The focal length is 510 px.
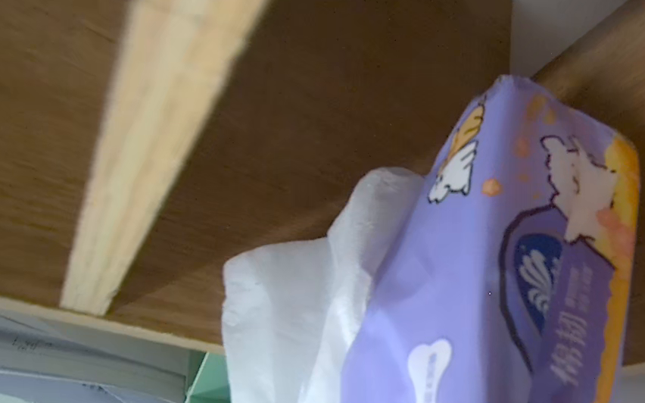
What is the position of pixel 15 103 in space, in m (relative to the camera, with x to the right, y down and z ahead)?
(-0.088, -0.026, 0.188)

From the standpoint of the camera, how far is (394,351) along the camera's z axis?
0.341ft

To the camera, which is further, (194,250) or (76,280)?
(194,250)

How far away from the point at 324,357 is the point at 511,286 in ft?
0.180

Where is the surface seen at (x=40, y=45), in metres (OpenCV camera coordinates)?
(-0.084, -0.045, 0.197)

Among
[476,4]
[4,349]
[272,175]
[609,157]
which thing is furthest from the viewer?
[4,349]

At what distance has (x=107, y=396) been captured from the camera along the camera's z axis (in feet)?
1.319

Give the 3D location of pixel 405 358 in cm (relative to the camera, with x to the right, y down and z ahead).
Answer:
(1.7, 3.0, 10.1)

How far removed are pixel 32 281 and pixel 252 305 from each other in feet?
0.199

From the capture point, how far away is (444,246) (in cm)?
10.7

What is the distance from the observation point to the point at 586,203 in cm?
11.0

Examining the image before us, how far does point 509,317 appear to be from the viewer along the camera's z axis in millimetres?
94

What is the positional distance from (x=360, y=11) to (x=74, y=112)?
5.35 inches

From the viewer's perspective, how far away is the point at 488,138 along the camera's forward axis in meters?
0.114

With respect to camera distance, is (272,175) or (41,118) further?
(272,175)

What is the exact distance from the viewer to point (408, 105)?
25.4 cm

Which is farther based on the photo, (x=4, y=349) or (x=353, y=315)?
(x=4, y=349)

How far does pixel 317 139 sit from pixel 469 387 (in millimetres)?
155

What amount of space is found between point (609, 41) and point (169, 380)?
37.0 centimetres

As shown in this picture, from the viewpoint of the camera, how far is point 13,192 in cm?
17.9

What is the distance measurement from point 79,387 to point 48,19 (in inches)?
10.73

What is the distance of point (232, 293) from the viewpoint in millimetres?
173

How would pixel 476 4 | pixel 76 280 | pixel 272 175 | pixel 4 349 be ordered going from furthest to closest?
pixel 4 349, pixel 476 4, pixel 272 175, pixel 76 280
